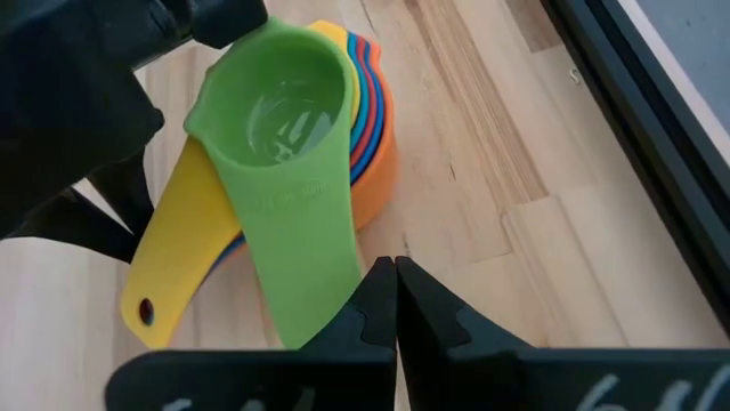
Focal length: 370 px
### What's the additional depth of pixel 232,311 compared with pixel 718,160?
4.2 cm.

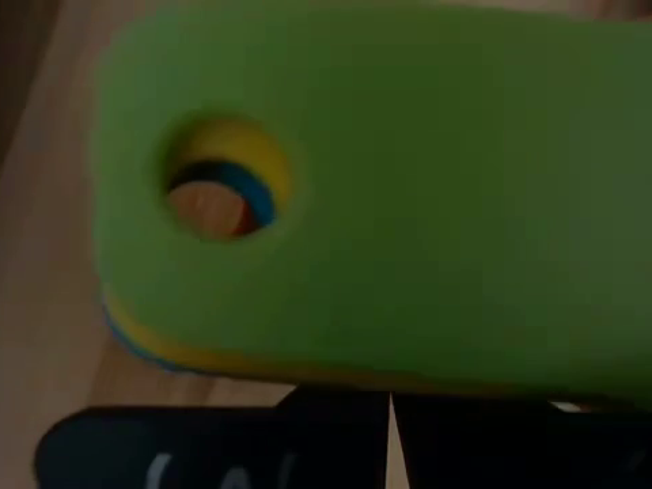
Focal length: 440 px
### What's the additional depth of pixel 42,379 compared with pixel 292,247?
4.1 cm.

